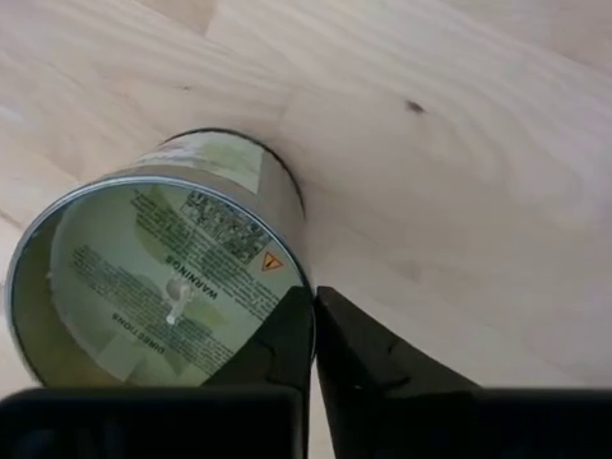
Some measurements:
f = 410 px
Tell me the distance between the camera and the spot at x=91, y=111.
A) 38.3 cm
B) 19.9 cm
B
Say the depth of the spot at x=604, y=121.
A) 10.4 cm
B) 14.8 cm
B
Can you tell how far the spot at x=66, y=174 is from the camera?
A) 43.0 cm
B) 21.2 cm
B
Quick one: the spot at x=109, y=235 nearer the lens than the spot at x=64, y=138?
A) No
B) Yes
B
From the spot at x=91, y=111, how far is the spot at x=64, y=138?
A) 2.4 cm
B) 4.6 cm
A
